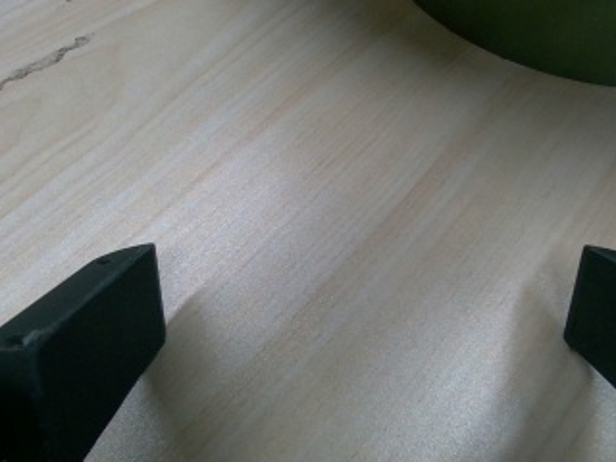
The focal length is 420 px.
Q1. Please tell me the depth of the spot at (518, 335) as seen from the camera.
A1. Approximately 3.8 inches.

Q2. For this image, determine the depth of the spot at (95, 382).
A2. Approximately 2.6 inches.

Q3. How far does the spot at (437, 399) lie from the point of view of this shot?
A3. Approximately 3.6 inches.

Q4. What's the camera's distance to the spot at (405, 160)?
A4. Approximately 4.8 inches.

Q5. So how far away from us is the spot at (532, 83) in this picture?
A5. Approximately 5.2 inches.

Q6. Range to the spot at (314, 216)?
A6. Approximately 4.5 inches.

